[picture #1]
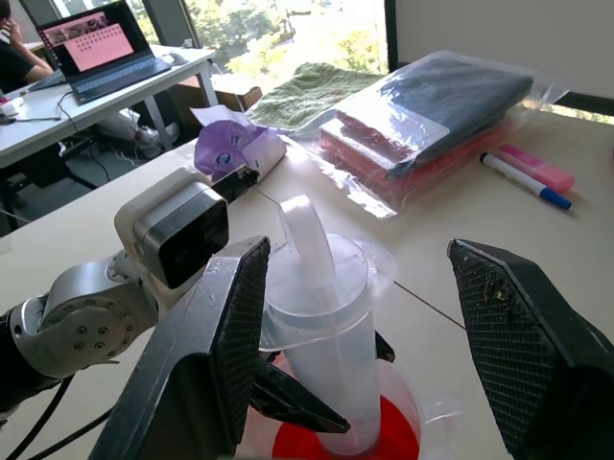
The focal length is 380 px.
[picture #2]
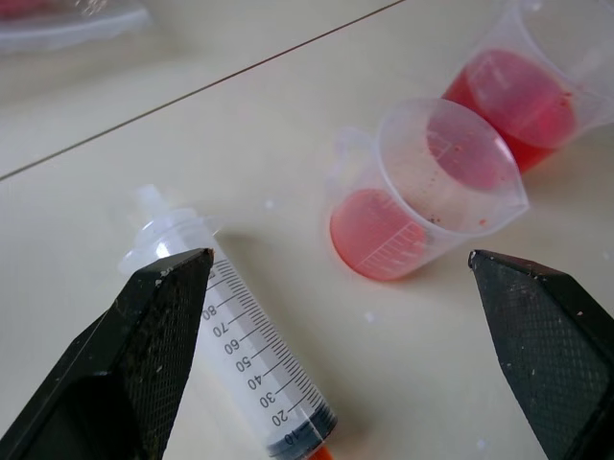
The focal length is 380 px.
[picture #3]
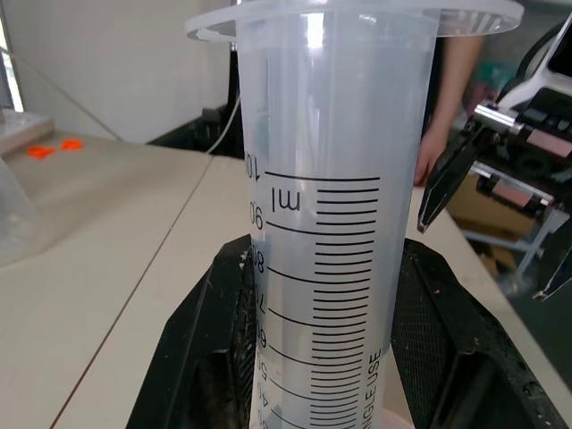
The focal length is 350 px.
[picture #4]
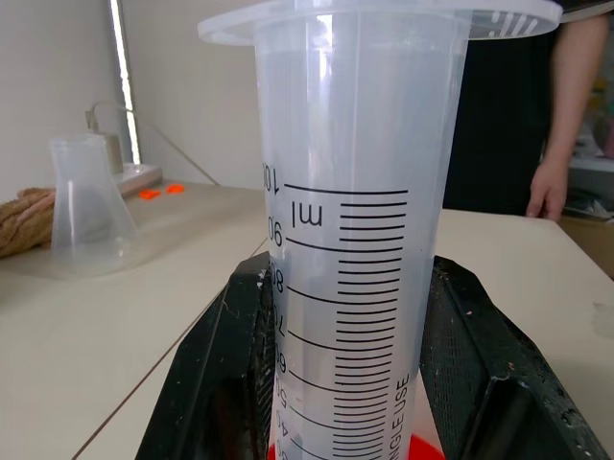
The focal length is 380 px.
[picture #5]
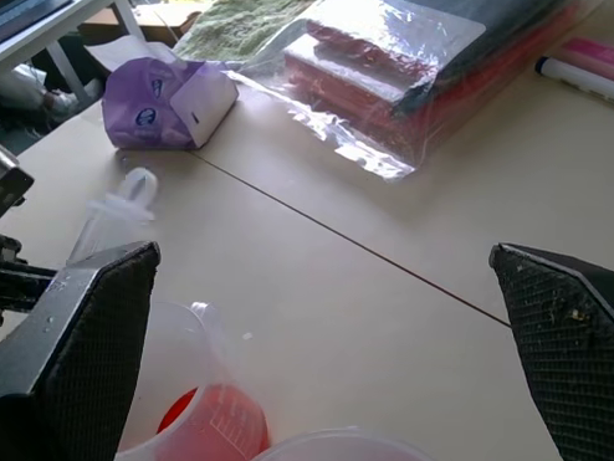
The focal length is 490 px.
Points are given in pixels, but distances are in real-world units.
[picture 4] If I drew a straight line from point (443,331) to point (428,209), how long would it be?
2.4 centimetres.

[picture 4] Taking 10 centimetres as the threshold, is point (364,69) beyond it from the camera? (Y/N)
N.

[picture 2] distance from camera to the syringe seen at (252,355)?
17.6 centimetres.

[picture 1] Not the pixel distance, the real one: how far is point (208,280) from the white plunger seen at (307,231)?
4.3 centimetres.

